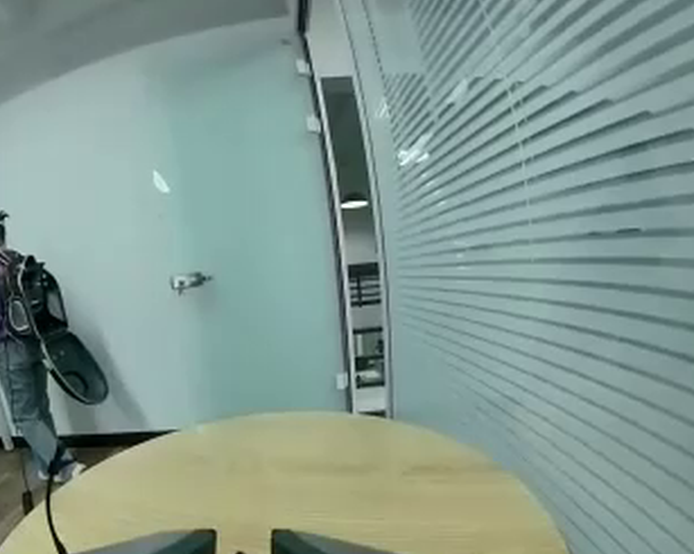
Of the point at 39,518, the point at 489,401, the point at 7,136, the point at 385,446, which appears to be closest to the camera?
the point at 39,518

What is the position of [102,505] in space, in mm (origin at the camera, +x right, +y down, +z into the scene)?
(-277, 262, 270)

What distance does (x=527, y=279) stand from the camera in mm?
455

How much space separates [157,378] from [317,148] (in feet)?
5.11

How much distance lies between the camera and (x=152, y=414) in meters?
1.68

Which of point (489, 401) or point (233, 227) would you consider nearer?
point (489, 401)

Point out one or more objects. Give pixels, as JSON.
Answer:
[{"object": "backpack", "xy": [39, 295]}]

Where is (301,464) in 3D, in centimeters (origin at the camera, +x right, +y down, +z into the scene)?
(-4.9, 23.9, 39.5)

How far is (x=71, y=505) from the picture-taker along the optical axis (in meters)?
0.26

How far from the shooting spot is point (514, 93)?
1.433 feet

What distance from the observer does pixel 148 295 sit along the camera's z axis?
5.522 ft

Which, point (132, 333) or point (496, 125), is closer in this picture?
point (496, 125)

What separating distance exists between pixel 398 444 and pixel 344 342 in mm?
1408

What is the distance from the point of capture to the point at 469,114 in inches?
21.21

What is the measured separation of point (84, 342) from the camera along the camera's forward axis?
63.69 inches

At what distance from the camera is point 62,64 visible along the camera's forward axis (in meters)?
1.62

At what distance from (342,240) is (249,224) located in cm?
48.6

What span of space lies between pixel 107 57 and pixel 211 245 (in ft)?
4.58
